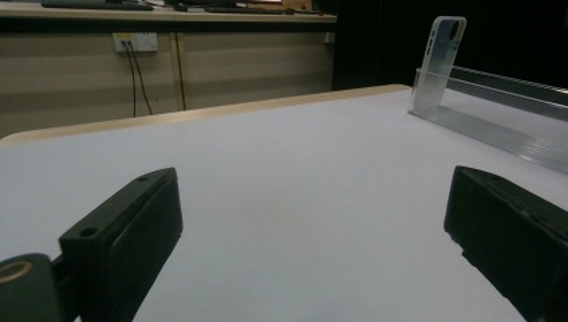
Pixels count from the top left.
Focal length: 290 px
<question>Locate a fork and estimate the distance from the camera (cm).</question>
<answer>I can't spot any fork.</answer>
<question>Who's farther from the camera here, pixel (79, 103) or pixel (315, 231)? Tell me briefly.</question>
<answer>Of the two, pixel (79, 103) and pixel (315, 231), the farther is pixel (79, 103).</answer>
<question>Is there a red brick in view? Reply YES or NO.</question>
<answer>NO</answer>
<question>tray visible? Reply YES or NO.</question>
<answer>YES</answer>
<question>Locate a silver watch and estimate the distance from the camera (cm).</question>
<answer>I can't find the silver watch in this picture.</answer>
